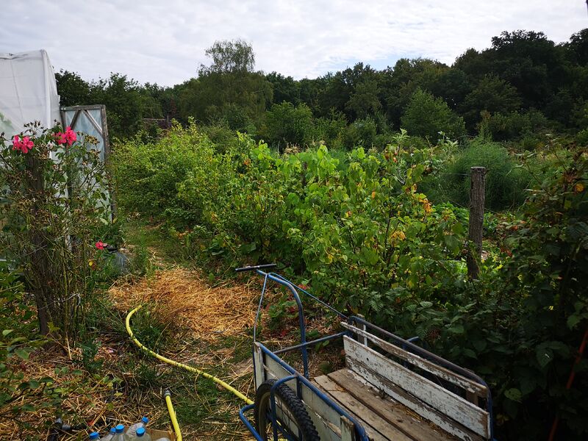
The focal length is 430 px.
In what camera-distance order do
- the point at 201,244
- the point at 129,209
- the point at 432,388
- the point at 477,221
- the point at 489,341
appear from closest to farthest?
1. the point at 432,388
2. the point at 489,341
3. the point at 477,221
4. the point at 201,244
5. the point at 129,209

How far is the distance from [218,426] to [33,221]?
211 centimetres

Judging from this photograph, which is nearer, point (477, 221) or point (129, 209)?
point (477, 221)

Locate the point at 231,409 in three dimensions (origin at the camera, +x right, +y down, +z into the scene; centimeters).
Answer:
(-47, 142, 322)

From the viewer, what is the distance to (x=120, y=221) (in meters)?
6.89

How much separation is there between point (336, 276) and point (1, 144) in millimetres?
2949

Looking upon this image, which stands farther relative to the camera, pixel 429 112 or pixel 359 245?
pixel 429 112

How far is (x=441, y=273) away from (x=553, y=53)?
4227 cm

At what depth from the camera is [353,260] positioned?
363 centimetres

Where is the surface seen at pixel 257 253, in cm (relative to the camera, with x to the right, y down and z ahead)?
(-49, 44, 574)

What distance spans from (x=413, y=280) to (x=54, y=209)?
9.26ft

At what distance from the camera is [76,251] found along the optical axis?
371 cm

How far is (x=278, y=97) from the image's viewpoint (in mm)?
57875

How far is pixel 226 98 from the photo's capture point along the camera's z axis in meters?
39.2

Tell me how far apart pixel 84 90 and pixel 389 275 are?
74.7ft

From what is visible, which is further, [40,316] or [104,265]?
[104,265]

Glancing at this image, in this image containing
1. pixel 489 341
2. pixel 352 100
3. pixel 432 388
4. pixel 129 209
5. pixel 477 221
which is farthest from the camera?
pixel 352 100

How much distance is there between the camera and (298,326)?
14.3ft

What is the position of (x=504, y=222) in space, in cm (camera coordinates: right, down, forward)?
(133, 1, 271)

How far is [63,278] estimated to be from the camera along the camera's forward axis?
362 centimetres

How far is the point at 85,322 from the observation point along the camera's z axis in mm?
3943

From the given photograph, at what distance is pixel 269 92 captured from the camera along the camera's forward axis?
40.5 m

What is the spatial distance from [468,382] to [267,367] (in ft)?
3.59
